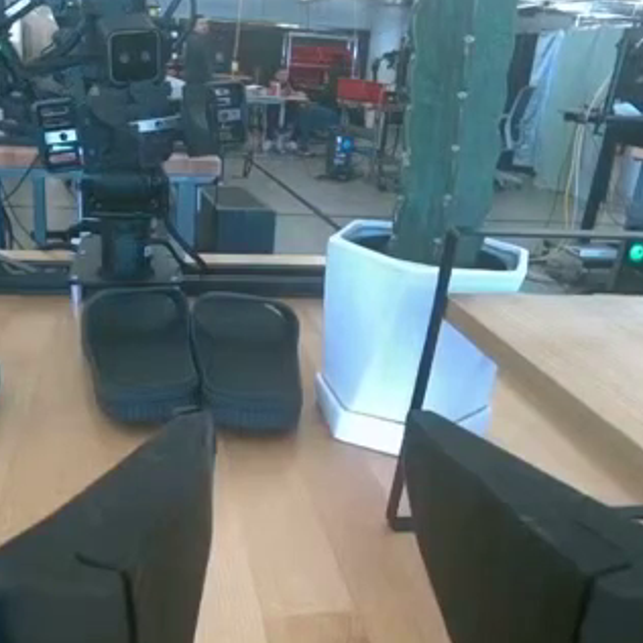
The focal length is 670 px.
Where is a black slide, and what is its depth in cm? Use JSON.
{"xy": [241, 326], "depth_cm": 59.1}
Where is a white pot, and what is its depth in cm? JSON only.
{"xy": [381, 285], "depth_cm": 42.3}
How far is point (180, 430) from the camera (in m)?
0.096
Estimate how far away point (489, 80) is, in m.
0.402
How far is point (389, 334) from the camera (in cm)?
43.3
